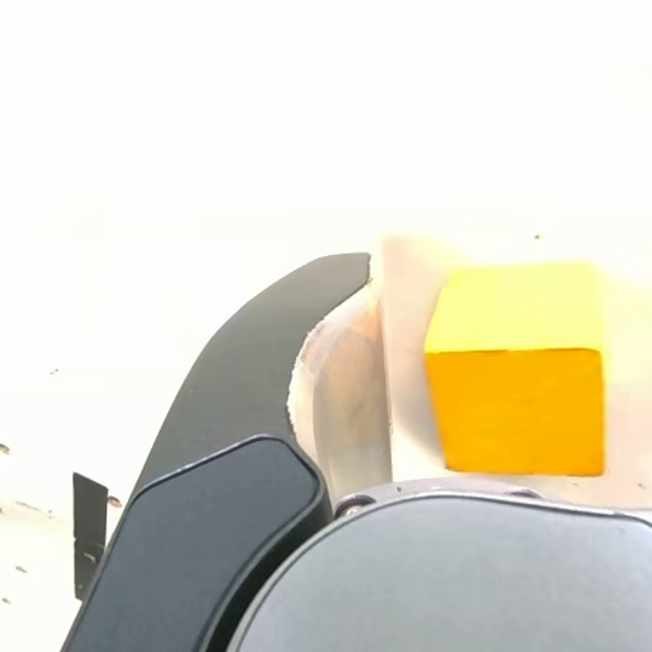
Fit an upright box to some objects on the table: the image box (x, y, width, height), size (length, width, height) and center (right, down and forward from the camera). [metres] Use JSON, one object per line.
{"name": "yellow cube", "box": [424, 262, 181, 213], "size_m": [0.040, 0.039, 0.042], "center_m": [0.051, 0.009, 0.144]}

